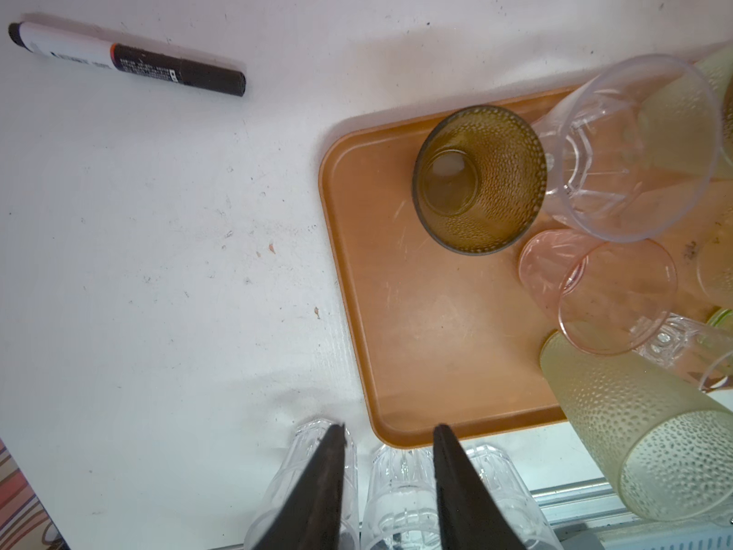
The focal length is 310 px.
Approach-axis distance from fingertips to the marker, please. Tell me briefly. 182 millimetres in the pointing direction.
Approach-axis distance from fingertips to the tray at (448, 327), please. Tell me briefly. 162 millimetres in the pointing direction.
Q: lateral offset of the marker from the end effector's fingertips. Tell me briefly. Estimate: 218 millimetres left.
Determine the left-right offset of the tray from the fingertips. Tell me briefly. 57 millimetres right, roughly.
